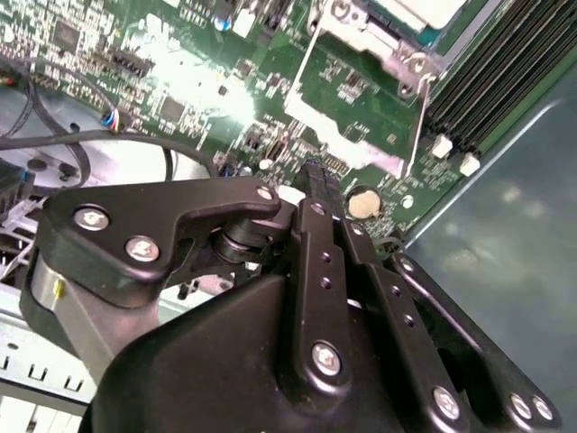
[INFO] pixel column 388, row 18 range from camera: 162 mm
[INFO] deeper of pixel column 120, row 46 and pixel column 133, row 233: Pixel column 120, row 46
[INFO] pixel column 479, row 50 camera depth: 172 mm
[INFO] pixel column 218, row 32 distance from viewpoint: 171 mm
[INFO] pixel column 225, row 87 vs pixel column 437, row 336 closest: Pixel column 437, row 336
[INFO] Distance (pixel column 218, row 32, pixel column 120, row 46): 50 mm
